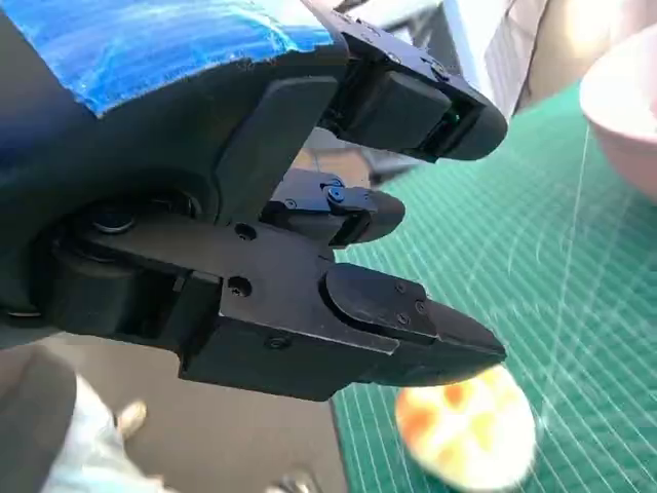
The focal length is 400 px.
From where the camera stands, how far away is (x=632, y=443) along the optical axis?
207mm

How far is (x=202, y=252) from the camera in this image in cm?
6.6

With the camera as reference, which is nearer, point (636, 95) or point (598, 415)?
point (598, 415)

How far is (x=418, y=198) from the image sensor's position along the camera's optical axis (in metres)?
0.463

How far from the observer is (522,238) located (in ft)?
1.133

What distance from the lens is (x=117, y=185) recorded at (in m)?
0.059

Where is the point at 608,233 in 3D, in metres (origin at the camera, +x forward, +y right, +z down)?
(0.308, 0.217, -0.012)

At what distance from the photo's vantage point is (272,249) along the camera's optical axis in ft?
0.247

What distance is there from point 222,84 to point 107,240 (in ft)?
0.091

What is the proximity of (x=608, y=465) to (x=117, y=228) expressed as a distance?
0.256 m

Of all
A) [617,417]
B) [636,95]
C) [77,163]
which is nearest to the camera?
[77,163]

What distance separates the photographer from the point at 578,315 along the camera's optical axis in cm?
27.1

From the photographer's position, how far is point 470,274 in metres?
0.343

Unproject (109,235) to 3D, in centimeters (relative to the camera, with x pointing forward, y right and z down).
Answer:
(5.8, -3.2, -0.2)

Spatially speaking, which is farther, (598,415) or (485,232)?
(485,232)

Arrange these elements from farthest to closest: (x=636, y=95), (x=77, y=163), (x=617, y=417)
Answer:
(x=636, y=95)
(x=617, y=417)
(x=77, y=163)

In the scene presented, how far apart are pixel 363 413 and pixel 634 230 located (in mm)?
244

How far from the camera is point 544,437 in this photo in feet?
0.748

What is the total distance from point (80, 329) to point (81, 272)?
0.014 meters

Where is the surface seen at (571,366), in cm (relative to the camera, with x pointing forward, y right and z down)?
(24.9, 15.3, 7.3)

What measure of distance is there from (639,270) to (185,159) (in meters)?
0.319

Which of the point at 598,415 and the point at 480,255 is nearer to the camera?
the point at 598,415

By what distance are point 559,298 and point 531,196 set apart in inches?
5.03
